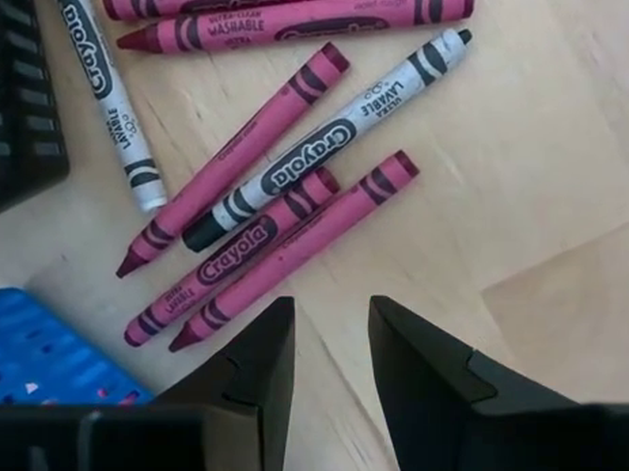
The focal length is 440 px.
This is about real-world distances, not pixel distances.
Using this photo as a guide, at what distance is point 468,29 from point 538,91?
23 millimetres

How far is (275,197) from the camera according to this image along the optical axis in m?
0.120

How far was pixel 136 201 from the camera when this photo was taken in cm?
13.2

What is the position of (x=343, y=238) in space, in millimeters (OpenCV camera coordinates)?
(8, 1, 124)

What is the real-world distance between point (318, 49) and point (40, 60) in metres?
0.078

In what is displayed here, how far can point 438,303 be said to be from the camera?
0.123 meters

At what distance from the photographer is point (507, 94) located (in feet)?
0.362

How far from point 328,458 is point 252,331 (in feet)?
0.257

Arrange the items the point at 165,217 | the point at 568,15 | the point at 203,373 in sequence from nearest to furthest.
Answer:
the point at 203,373, the point at 568,15, the point at 165,217

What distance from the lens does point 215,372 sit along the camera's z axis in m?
0.066

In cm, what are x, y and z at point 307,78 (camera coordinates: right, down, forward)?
(-0.2, -4.0, 11.1)

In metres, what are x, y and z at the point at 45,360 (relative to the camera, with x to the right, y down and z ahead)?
(-0.078, 0.036, 0.123)

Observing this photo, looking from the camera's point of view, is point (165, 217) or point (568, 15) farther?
point (165, 217)

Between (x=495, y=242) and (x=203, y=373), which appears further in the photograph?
(x=495, y=242)

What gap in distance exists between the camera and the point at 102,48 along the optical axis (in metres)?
0.120

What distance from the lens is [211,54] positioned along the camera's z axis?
119mm

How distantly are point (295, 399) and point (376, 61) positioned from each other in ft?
0.331

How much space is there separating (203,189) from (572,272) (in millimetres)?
101

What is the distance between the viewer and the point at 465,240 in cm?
11.9

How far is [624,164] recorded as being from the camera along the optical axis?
11.0 centimetres

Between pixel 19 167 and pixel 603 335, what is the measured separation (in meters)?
0.155

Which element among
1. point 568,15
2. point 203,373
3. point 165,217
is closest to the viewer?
point 203,373

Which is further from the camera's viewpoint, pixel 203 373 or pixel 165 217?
pixel 165 217
